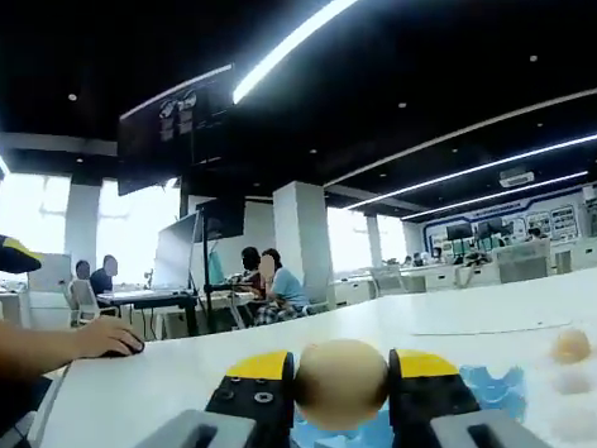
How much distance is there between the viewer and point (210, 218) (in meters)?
2.084

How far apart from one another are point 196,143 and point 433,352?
867 millimetres

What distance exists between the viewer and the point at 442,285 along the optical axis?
2.422 metres

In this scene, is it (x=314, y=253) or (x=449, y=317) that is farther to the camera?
(x=314, y=253)

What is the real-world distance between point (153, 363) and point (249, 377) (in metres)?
0.448

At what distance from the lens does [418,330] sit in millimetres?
456

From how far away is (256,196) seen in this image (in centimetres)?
547.3

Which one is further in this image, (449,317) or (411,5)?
(411,5)

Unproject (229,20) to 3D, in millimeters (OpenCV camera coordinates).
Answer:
(-654, -1668, 1693)

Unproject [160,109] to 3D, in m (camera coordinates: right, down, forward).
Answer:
(-0.549, -0.431, 0.860)

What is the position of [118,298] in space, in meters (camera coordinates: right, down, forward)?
(-0.485, 0.187, 0.567)

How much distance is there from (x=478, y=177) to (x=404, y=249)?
220.6 cm

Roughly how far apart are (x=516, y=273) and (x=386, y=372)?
1.979m

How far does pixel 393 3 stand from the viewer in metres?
1.482

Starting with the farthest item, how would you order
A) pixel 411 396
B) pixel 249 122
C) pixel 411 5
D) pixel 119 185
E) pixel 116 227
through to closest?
pixel 116 227 > pixel 249 122 > pixel 411 5 > pixel 119 185 > pixel 411 396

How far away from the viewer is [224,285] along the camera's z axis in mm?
1938

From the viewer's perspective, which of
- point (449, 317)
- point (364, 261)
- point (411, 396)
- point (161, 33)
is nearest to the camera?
point (411, 396)

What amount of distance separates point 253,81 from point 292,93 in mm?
668

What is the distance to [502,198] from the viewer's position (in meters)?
4.110

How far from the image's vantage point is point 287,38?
1647 millimetres

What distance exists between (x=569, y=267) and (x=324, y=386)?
2.696 metres

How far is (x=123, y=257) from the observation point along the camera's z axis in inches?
149.46

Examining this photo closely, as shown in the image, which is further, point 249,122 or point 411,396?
point 249,122
